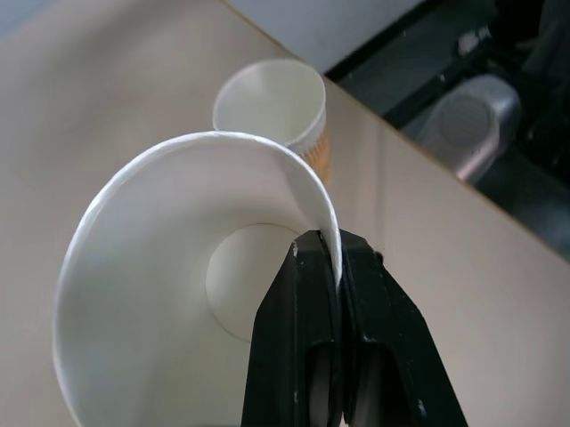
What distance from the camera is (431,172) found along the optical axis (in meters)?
0.258

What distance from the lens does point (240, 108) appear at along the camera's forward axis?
0.230 meters

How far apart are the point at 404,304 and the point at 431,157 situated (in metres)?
0.225

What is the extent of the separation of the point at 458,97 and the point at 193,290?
1.331 feet

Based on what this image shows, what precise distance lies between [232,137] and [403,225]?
0.195 metres

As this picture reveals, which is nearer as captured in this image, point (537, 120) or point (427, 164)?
point (427, 164)

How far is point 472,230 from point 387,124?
0.340 ft

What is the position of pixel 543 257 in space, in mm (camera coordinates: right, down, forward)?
(165, 27, 222)

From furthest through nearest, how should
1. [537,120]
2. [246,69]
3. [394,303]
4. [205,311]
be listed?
[537,120] > [246,69] > [205,311] > [394,303]

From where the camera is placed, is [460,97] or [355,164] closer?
[355,164]

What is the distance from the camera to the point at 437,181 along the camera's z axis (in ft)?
0.836

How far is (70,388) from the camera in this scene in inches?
2.98

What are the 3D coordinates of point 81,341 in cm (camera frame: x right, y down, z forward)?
(-4.9, 3.0, 8.3)

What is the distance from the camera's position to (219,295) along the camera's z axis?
0.145 metres

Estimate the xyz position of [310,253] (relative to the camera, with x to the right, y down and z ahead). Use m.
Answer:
(0.005, 0.008, 0.074)

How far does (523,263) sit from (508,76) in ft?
0.949

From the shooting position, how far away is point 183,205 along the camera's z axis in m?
0.112

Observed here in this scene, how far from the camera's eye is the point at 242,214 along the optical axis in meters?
0.135

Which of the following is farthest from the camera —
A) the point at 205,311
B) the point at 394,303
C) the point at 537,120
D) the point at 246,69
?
the point at 537,120

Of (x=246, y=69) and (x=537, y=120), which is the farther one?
(x=537, y=120)

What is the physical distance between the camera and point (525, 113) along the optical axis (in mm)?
395

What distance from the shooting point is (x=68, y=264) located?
0.271ft

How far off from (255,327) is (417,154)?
0.782 feet
